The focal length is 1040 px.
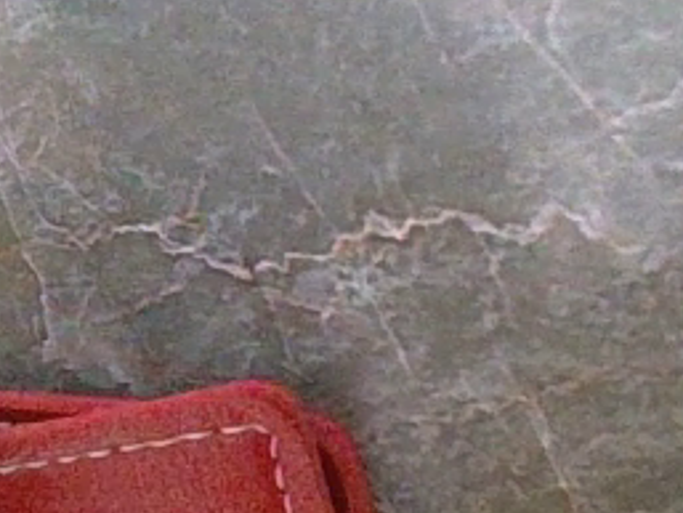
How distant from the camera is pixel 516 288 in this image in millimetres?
76

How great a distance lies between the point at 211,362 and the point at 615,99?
0.157ft

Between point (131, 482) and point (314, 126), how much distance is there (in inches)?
1.40

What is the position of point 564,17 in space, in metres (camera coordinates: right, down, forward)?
(0.015, -0.016, 0.068)

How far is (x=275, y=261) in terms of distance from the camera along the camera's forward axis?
0.090 metres

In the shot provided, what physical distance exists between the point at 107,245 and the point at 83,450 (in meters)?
0.021

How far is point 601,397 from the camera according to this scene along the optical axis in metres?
0.075

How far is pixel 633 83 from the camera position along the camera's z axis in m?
0.066

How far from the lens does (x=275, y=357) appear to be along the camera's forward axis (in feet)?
0.307

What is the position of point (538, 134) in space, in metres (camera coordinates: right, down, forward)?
(0.014, -0.008, 0.071)

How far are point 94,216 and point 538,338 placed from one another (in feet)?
0.153

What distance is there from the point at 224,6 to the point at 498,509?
46mm

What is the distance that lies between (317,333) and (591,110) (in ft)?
0.107

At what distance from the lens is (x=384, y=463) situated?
0.090 metres

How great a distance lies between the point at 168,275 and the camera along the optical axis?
9.8 cm

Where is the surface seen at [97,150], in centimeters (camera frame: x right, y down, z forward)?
(-2.3, -1.0, 9.8)

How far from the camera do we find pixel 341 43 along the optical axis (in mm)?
78

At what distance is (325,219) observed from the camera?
0.279ft
